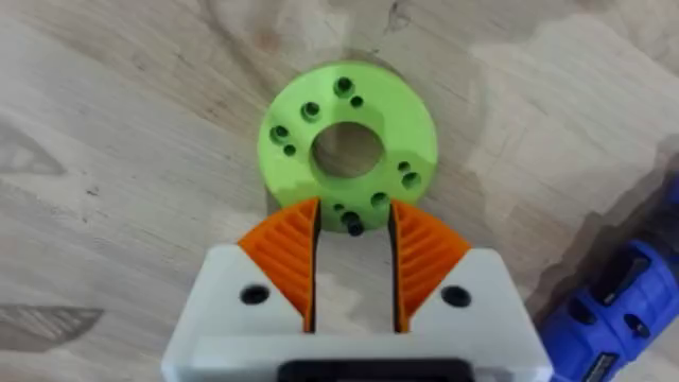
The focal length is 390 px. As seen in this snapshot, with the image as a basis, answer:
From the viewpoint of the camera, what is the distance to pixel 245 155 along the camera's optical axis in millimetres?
210

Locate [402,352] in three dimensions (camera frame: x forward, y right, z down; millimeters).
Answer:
(95, 14, 41)

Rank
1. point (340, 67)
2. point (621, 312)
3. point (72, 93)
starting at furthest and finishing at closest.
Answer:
point (621, 312), point (72, 93), point (340, 67)

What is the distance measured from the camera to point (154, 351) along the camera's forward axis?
276mm

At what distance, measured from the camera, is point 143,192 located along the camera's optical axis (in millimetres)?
220

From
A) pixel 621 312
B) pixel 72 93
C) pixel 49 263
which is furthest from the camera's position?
pixel 49 263

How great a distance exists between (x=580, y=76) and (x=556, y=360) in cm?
17.0

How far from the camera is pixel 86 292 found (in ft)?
0.826

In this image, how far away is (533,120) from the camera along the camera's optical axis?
202 mm

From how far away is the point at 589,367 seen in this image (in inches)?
9.06

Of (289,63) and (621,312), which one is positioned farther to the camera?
(621,312)

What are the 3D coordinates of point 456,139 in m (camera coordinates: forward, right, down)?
(0.207, 0.060, -0.025)

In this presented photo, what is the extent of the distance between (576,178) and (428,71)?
0.107m

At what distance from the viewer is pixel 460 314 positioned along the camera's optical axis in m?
0.108

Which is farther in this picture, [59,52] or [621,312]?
[621,312]

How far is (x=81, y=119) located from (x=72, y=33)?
43 mm

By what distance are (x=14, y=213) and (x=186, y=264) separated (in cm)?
10.1

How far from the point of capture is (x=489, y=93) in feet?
0.644

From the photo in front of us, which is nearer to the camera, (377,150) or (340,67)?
(340,67)

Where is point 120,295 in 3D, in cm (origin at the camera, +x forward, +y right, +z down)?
(25.3, -14.6, 7.2)

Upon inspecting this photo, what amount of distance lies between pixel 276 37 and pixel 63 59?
105mm

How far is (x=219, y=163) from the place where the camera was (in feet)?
0.697

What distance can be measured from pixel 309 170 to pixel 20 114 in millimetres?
151
